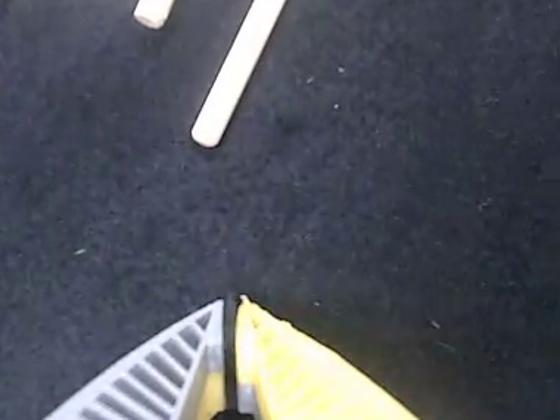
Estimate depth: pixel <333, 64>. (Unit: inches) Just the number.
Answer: 6.0
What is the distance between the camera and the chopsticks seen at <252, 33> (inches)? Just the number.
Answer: 5.9
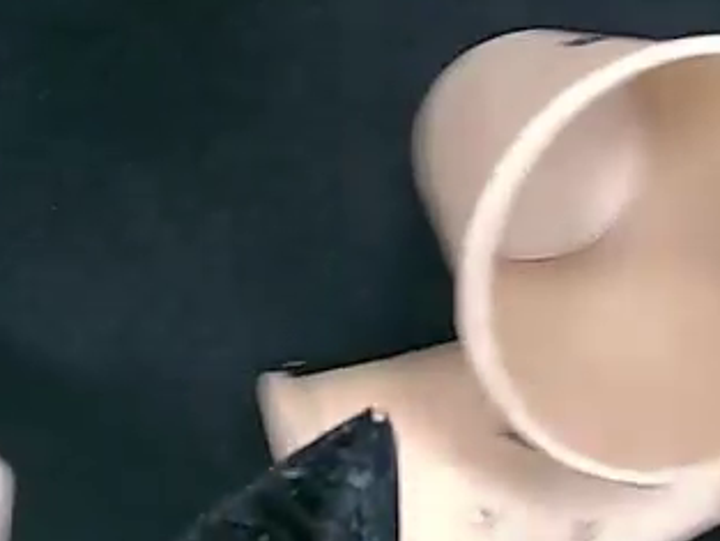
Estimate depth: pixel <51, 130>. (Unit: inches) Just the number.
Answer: 8.7
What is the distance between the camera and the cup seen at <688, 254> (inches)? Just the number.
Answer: 8.6
